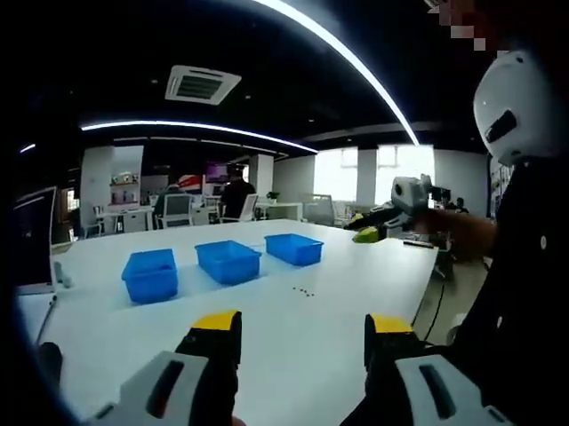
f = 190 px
[request] If I'm looking through this camera, how far away is the surface at [436, 129]? (in inches) Leave out the unit.
[reply] 94.6
[request] What's the distance from my viewpoint to the surface at [420, 218]? (in inches) Leave out the unit.
[reply] 12.8
[request] In the actual world, the surface at [350, 71] is how far from the surface at [216, 325]? (in inches) Leave out the unit.
[reply] 104.6
[request] Work out how far the surface at [454, 188] is from the camera's viewpoint. (in inches) Leave out the unit.
[reply] 112.0
[request] If I'm looking through this camera, how far away is the surface at [417, 272]? (in inches) Leave out the unit.
[reply] 17.9
